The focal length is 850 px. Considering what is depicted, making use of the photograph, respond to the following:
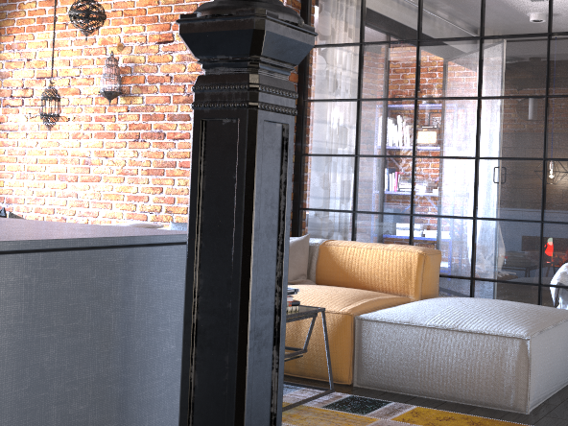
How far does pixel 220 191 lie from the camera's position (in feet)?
5.24

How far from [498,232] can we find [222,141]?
381 cm

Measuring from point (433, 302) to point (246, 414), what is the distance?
9.53ft

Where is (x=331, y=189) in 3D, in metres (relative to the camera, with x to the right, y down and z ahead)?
(0.32, -0.16, 5.76)

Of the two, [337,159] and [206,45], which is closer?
[206,45]

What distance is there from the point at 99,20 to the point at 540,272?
12.0 ft

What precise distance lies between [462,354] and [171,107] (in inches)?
127

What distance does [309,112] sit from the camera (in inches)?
230

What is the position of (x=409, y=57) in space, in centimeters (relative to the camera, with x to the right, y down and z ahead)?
(81, -101, 544)

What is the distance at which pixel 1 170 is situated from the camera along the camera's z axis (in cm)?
724

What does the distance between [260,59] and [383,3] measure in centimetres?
419

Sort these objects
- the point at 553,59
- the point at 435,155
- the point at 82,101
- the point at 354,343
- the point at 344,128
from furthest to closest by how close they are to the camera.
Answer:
the point at 82,101 → the point at 344,128 → the point at 435,155 → the point at 553,59 → the point at 354,343

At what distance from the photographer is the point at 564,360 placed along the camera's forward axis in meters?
4.13

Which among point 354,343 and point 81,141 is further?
point 81,141

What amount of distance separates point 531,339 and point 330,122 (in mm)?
2498

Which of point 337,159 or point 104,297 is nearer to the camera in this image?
point 104,297

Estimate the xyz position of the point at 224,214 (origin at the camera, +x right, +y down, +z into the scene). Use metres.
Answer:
(-0.11, 0.00, 1.59)

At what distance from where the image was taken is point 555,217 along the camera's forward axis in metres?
4.93

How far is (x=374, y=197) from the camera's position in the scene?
5.58 meters

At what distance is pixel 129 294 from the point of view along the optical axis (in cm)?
178

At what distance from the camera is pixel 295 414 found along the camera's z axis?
360 cm

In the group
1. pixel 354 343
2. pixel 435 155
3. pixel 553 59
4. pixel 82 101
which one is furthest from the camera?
pixel 82 101

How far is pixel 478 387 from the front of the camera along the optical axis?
12.5 feet
